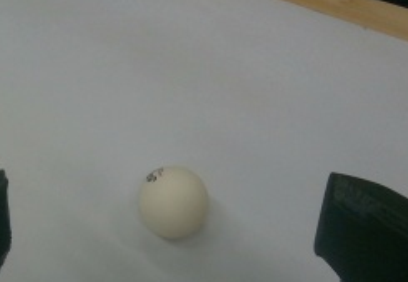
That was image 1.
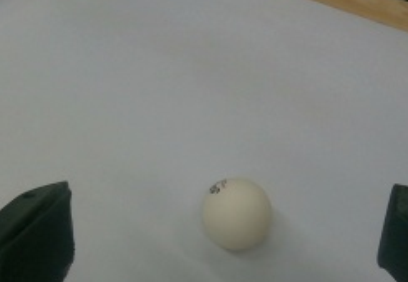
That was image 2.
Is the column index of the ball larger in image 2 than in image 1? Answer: yes
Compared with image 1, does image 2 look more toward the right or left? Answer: left
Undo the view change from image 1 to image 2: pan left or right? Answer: right
